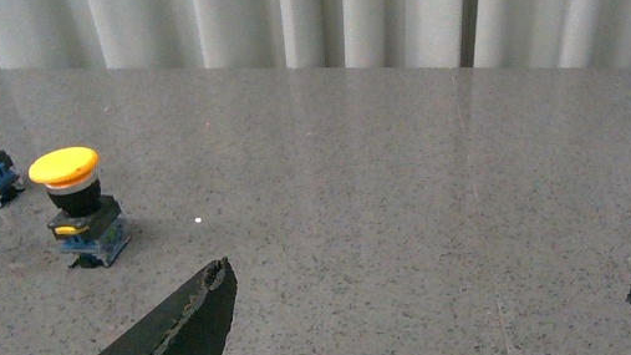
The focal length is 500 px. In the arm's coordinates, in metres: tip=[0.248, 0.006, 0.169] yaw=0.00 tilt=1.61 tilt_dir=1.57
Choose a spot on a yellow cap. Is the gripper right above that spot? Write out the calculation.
Yellow cap: at (62, 167)
Spot straight below the gripper: below the image
Error right in the image: about -0.204 m
Error up in the image: about 0.182 m
Image right, in the arm's axes = (cos(yaw), sin(yaw)) = (cos(0.00), sin(0.00)) = (1.000, 0.000)
Image up, in the arm's axes = (-sin(yaw), cos(yaw)) = (0.000, 1.000)
Move = error right * image right + error up * image up = -0.204 * (1.000, 0.000) + 0.182 * (0.000, 1.000) = (-0.204, 0.182) m
Goal = tip + move = (0.248, 0.006) + (-0.204, 0.182) = (0.044, 0.188) m
Length of the move = sqrt((-0.204)^2 + 0.182^2) = 0.273 m
Lined up (within 0.02 m)? 0.273 >= 0.02, so no
